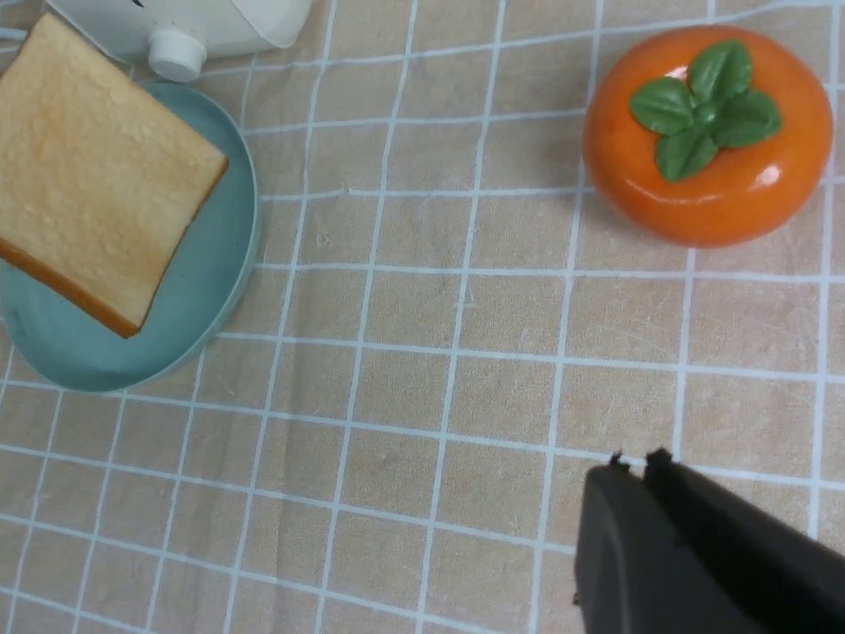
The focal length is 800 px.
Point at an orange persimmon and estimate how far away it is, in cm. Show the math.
Location: (717, 208)
Endpoints: (603, 81), (815, 187)
Size in the image = sqrt((815 - 603)^2 + (187 - 81)^2) = 237 px
Physical size: about 8.5 cm
Distance from the camera = focal length * physical size / size in the image = 800 * 8.5 / 237 = 28.7 cm
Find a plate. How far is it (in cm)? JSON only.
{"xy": [91, 362], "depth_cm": 47.1}
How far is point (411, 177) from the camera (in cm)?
40.5
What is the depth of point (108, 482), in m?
0.451
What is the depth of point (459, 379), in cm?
36.9
